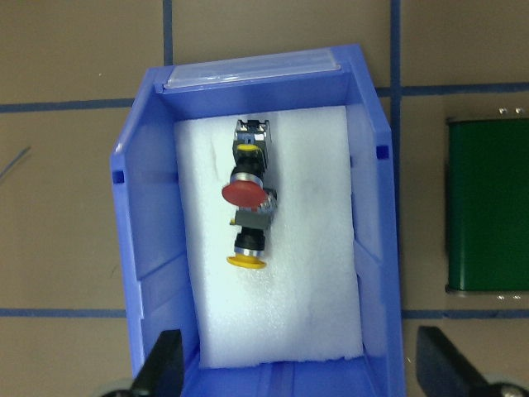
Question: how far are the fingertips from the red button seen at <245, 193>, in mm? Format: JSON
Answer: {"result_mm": 237}

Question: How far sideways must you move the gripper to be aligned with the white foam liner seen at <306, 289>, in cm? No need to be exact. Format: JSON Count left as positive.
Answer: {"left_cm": -3}

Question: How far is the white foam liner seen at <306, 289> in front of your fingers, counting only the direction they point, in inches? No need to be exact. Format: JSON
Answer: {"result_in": 11}

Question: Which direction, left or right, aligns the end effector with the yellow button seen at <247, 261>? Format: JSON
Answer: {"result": "left"}

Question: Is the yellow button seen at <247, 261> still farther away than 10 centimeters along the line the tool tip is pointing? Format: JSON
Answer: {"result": true}

